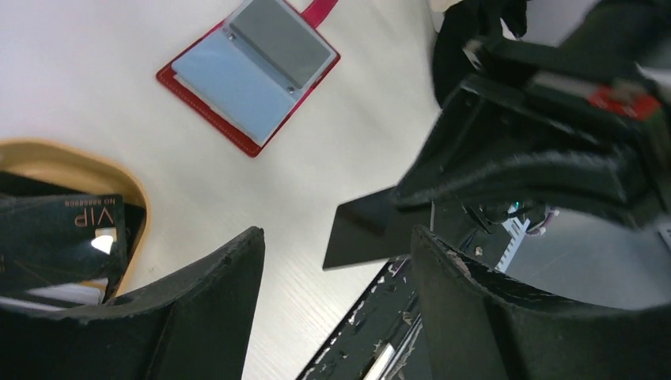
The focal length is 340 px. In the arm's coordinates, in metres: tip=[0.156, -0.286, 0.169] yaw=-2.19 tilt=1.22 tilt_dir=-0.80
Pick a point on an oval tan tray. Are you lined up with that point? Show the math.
Oval tan tray: at (36, 158)
Where the gripper would land if lowered straight down: (253, 264)
Gap right in the picture ≈ -0.150 m
Gap up in the picture ≈ 0.060 m
Picture right, in the arm's axes = (cos(yaw), sin(yaw)) = (cos(-2.19), sin(-2.19)) = (-0.580, -0.814)
Picture up, in the arm's axes = (-sin(yaw), cos(yaw)) = (0.814, -0.580)
Move = gap right × picture right + gap up × picture up = -0.150 × (-0.580, -0.814) + 0.060 × (0.814, -0.580) = (0.136, 0.087) m
Target = tip + move = (0.156, -0.286) + (0.136, 0.087) = (0.292, -0.199) m
Length of the move = √(0.136² + 0.087²) = 0.161 m
Lined up (within 0.02 m)? 0.161 ≥ 0.02, so no
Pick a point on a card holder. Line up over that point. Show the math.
Card holder: at (245, 75)
Where the gripper would land if lowered straight down: (253, 264)
Gap right in the picture ≈ -0.022 m
Gap up in the picture ≈ 0.165 m
Picture right, in the arm's axes = (cos(yaw), sin(yaw)) = (cos(-2.19), sin(-2.19)) = (-0.580, -0.814)
Picture up, in the arm's axes = (-sin(yaw), cos(yaw)) = (0.814, -0.580)
Move = gap right × picture right + gap up × picture up = -0.022 × (-0.580, -0.814) + 0.165 × (0.814, -0.580) = (0.147, -0.078) m
Target = tip + move = (0.156, -0.286) + (0.147, -0.078) = (0.303, -0.364) m
Length of the move = √(0.147² + (-0.078)²) = 0.166 m
Already lined up (within 0.02 m)? 0.166 ≥ 0.02, so no
